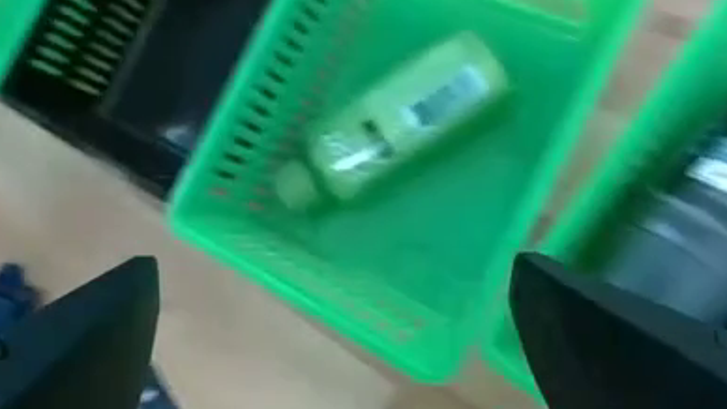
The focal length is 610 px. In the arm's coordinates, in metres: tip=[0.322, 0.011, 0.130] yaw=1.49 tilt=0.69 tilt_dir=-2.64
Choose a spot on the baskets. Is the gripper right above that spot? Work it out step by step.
Baskets: pixel (445, 152)
Where the gripper would land: (468, 301)
Offset right in the picture ≈ -0.005 m
Offset up in the picture ≈ 0.057 m
Picture right, in the arm's axes = (cos(yaw), sin(yaw)) = (cos(1.49), sin(1.49)) = (0.081, 0.997)
Picture up, in the arm's axes = (-sin(yaw), cos(yaw)) = (-0.997, 0.081)
Move = offset right × picture right + offset up × picture up = -0.005 × (0.081, 0.997) + 0.057 × (-0.997, 0.081) = (-0.057, 0.000) m
Target = tip + move = (0.322, 0.011) + (-0.057, 0.000) = (0.265, 0.011) m
Length of the move = √((-0.057)² + 0.000²) = 0.057 m
Lined up (within 0.02 m)? 0.057 ≥ 0.02, so no
